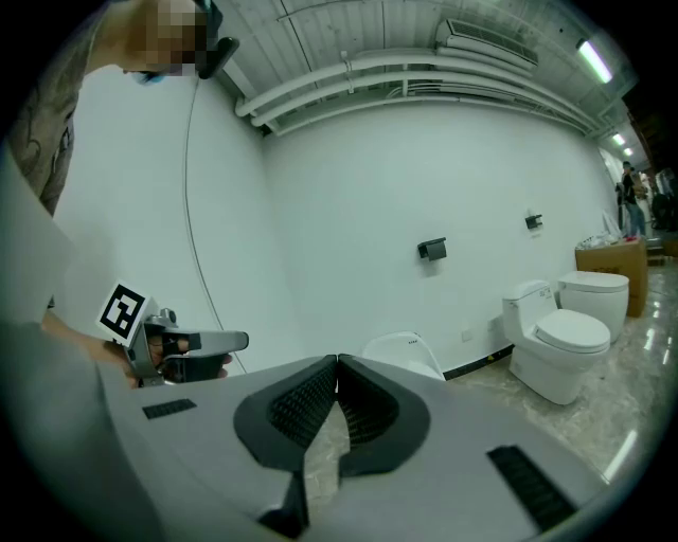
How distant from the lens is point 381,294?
43.83 inches

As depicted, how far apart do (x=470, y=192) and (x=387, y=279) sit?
1013mm

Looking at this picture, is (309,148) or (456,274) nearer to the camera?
(456,274)

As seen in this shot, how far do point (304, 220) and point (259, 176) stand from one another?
1.988 feet

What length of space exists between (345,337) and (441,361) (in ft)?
2.530

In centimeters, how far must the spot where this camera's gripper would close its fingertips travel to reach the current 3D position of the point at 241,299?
83.2

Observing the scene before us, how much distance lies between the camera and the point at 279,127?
4.105ft

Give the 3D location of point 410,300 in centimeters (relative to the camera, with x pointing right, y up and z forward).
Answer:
(50.3, -20.5, 107.5)

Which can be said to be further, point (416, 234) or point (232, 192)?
point (416, 234)

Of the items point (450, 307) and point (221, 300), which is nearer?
point (221, 300)

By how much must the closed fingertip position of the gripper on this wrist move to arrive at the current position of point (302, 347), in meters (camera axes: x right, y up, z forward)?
(-0.294, -0.561, 1.089)

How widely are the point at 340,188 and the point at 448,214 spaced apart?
2.826ft

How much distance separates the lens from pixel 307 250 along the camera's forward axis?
1226mm

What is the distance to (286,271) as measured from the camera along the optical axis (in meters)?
1.253

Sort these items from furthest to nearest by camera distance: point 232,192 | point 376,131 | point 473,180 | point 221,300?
point 376,131 → point 473,180 → point 232,192 → point 221,300

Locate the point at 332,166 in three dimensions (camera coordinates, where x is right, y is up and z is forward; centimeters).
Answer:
(-6.6, 88.8, 121.1)

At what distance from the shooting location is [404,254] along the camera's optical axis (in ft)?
3.585

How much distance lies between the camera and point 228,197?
80.8 cm

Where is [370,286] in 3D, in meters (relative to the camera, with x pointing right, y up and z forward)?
(0.218, -0.108, 1.130)

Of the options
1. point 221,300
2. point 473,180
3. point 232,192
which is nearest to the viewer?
point 221,300

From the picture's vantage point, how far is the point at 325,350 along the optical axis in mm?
1176

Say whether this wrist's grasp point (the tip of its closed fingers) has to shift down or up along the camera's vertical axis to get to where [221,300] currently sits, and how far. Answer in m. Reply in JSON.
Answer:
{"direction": "down", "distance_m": 0.079}

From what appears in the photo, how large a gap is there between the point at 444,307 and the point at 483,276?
0.402 m

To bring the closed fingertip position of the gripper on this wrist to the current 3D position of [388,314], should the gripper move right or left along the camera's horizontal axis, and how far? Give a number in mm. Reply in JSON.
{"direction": "right", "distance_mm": 354}

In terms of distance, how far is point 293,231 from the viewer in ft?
4.113

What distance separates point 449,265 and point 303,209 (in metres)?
1.211

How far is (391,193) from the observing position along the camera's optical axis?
1119 mm
